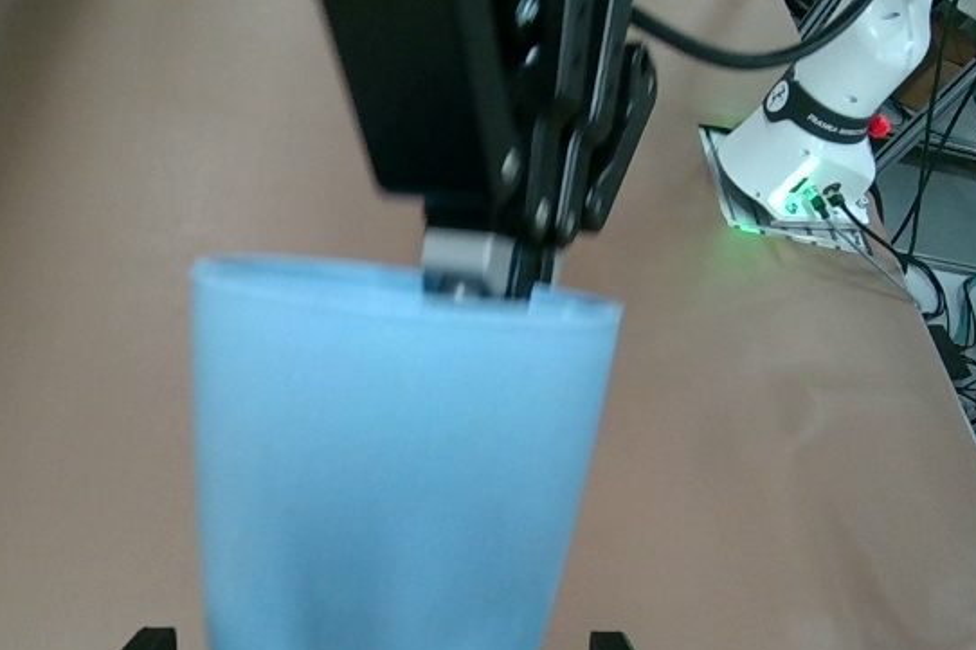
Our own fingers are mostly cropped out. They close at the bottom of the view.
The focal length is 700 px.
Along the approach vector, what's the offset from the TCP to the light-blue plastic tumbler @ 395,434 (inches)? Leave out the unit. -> 0.6
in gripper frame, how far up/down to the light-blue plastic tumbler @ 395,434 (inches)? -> up by 1.9
